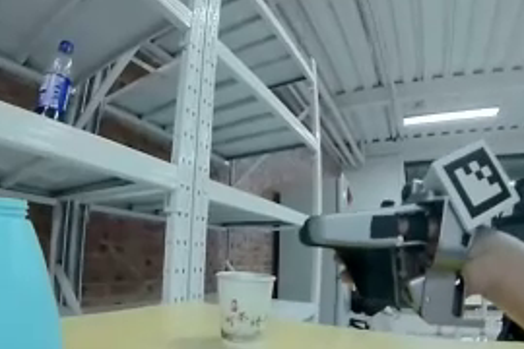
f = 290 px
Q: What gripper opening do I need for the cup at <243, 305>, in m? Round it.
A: 0.06
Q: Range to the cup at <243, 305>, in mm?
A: 342
